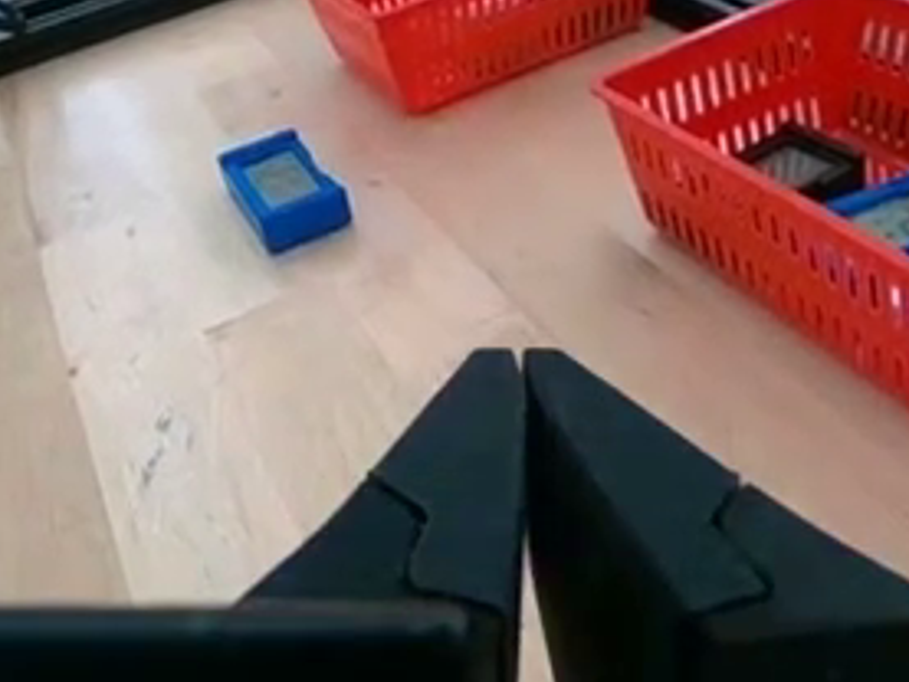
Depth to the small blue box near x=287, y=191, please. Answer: 0.418 metres
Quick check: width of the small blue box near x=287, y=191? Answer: 0.035 metres
